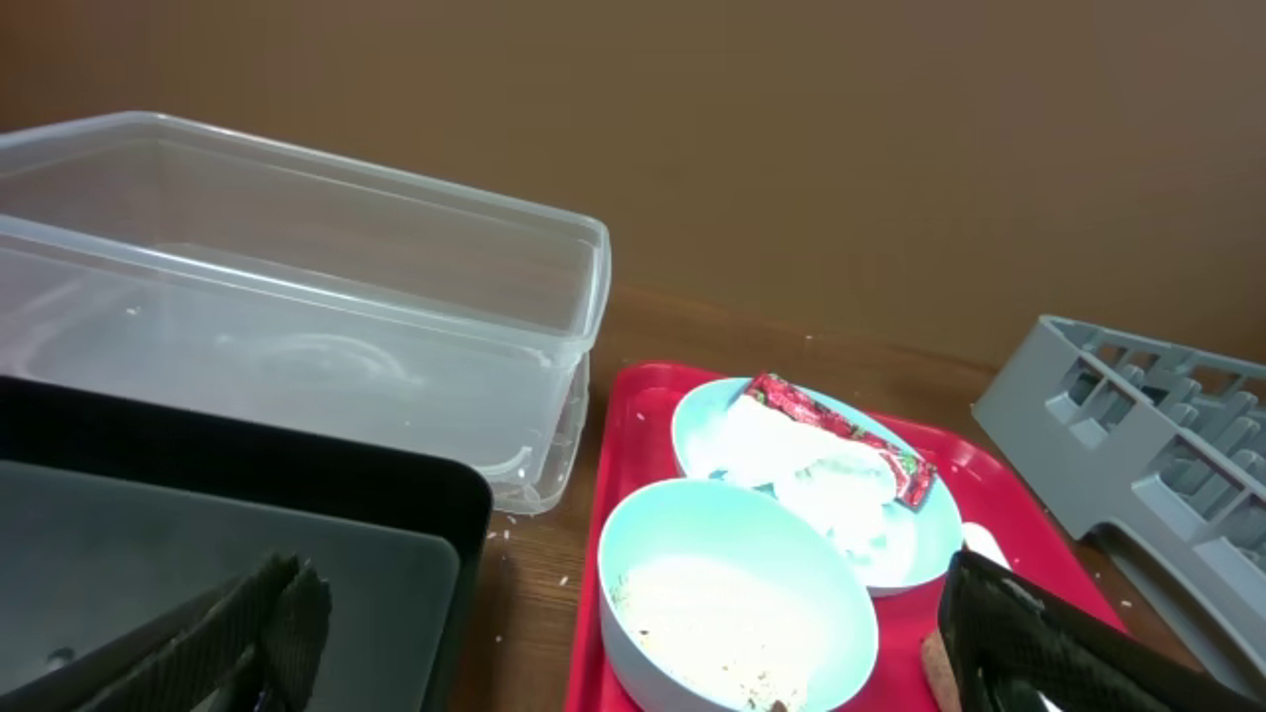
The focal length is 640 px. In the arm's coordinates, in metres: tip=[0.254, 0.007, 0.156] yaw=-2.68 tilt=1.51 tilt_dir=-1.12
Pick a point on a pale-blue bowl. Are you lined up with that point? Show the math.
Pale-blue bowl: at (938, 521)
Where the gripper would land, going straight down: below the image
Error right in the image ≈ 0.233 m
Error up in the image ≈ 0.227 m
Image right, in the arm's axes = (cos(yaw), sin(yaw)) = (cos(-2.68), sin(-2.68)) = (-0.895, -0.445)
Image up, in the arm's axes = (-sin(yaw), cos(yaw)) = (0.445, -0.895)
Move = error right * image right + error up * image up = 0.233 * (-0.895, -0.445) + 0.227 * (0.445, -0.895) = (-0.108, -0.307) m
New position = tip + move = (0.254, 0.007) + (-0.108, -0.307) = (0.146, -0.300) m
Distance to move = sqrt((-0.108)^2 + (-0.307)^2) = 0.325 m
Lined up (within 0.02 m)? 0.325 >= 0.02, so no
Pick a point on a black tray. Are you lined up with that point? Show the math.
Black tray: at (155, 493)
Where the gripper would land, going straight down: below the image
Error right in the image ≈ -0.179 m
Error up in the image ≈ 0.150 m
Image right, in the arm's axes = (cos(yaw), sin(yaw)) = (cos(-2.68), sin(-2.68)) = (-0.895, -0.445)
Image up, in the arm's axes = (-sin(yaw), cos(yaw)) = (0.445, -0.895)
Move = error right * image right + error up * image up = -0.179 * (-0.895, -0.445) + 0.150 * (0.445, -0.895) = (0.227, -0.055) m
New position = tip + move = (0.254, 0.007) + (0.227, -0.055) = (0.481, -0.048) m
Distance to move = sqrt(0.227^2 + (-0.055)^2) = 0.234 m
Lined up (within 0.02 m)? 0.234 >= 0.02, so no
